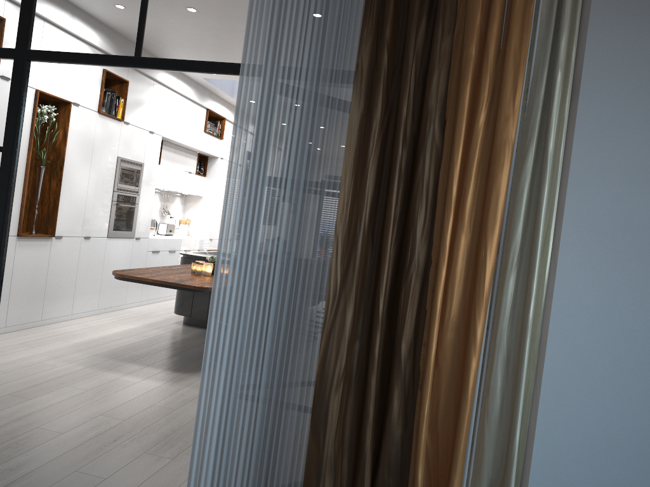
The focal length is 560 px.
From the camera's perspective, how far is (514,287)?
212 centimetres

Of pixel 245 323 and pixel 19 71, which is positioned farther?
pixel 19 71

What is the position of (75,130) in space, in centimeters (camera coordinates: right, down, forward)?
(-270, -106, 609)

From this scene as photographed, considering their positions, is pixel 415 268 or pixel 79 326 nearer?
pixel 415 268

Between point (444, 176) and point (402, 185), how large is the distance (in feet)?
0.54

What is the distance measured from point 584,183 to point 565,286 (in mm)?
404

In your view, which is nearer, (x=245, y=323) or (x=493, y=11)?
(x=493, y=11)

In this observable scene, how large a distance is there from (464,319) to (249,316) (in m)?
0.88

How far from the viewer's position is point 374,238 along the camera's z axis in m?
2.21

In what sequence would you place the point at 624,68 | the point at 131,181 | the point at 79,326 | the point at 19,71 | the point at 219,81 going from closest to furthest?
1. the point at 624,68
2. the point at 19,71
3. the point at 79,326
4. the point at 131,181
5. the point at 219,81

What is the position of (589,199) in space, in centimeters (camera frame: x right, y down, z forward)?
(101, -11, 215)

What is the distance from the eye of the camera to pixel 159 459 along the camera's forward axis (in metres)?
3.18

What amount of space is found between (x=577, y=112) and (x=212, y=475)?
211 centimetres

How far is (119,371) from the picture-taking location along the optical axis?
15.4ft

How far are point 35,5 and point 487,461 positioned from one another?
121 inches

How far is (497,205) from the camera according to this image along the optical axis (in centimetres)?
210

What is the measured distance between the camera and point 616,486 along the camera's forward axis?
6.91 feet

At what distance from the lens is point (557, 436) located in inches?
84.8

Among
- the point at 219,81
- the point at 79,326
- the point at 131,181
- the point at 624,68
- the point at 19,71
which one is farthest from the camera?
the point at 219,81

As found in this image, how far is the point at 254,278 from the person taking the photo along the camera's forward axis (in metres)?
2.38

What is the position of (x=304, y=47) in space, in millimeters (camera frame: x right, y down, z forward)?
(-87, -770, 2385)

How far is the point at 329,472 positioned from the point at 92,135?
539 centimetres

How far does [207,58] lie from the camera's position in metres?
2.74
